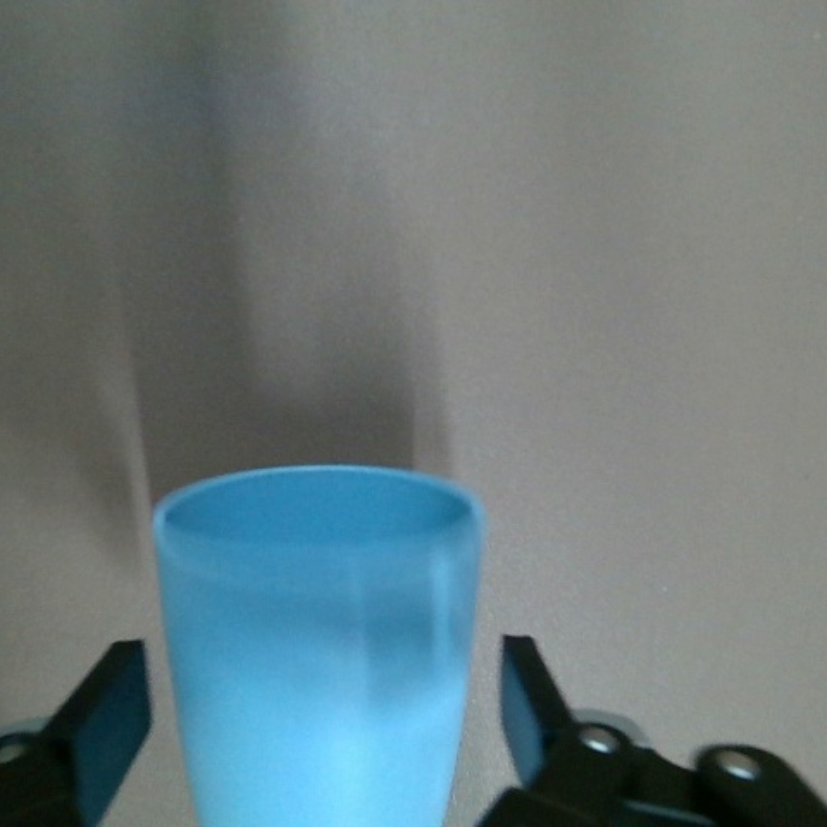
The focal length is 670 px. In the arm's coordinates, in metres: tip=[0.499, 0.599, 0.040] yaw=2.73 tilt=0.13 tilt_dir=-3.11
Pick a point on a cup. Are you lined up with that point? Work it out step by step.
Cup: at (317, 584)
Going straight down, the gripper lands at: (325, 658)
Gap right in the picture ≈ -0.003 m
Gap up in the picture ≈ 0.029 m
Picture right, in the arm's axes = (cos(yaw), sin(yaw)) = (cos(2.73), sin(2.73)) = (-0.916, 0.400)
Picture up, in the arm's axes = (-sin(yaw), cos(yaw)) = (-0.400, -0.916)
Move = gap right × picture right + gap up × picture up = -0.003 × (-0.916, 0.400) + 0.029 × (-0.400, -0.916) = (-0.009, -0.028) m
Goal = tip + move = (0.499, 0.599) + (-0.009, -0.028) = (0.490, 0.571) m
Length of the move = √((-0.009)² + (-0.028)²) = 0.029 m
Lined up (within 0.02 m)? 0.029 ≥ 0.02, so no
